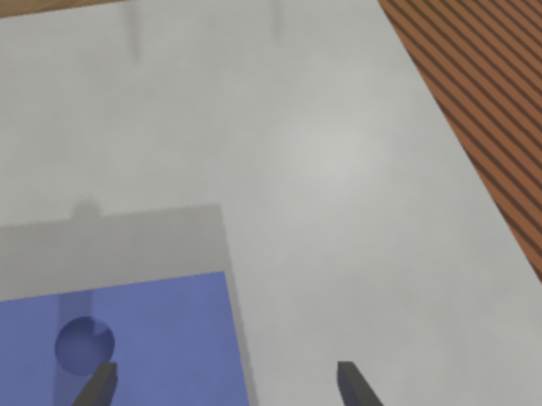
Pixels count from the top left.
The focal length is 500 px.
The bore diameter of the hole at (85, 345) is 2.6 cm.
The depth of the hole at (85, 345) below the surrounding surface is 1.0 cm.
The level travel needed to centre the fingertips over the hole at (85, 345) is 5.6 cm.
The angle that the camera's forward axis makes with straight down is 28°.
